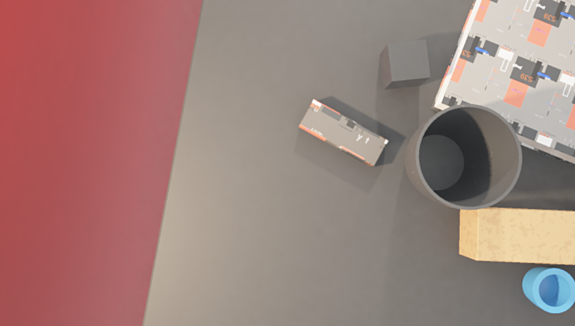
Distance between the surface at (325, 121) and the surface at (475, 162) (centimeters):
12.4 cm
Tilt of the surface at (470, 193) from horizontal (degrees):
80 degrees
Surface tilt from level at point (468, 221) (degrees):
90 degrees
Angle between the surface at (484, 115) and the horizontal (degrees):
88 degrees
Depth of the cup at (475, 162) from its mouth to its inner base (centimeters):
6.9 cm
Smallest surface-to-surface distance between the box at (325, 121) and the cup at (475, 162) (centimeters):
1.6 cm
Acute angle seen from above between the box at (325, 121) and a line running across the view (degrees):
29 degrees
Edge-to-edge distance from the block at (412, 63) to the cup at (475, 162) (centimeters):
3.3 cm
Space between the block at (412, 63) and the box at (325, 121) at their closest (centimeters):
3.9 cm
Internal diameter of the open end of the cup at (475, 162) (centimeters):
6.8 cm
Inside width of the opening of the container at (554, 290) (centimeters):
2.5 cm
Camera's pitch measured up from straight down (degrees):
3 degrees
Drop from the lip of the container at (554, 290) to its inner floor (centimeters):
1.5 cm
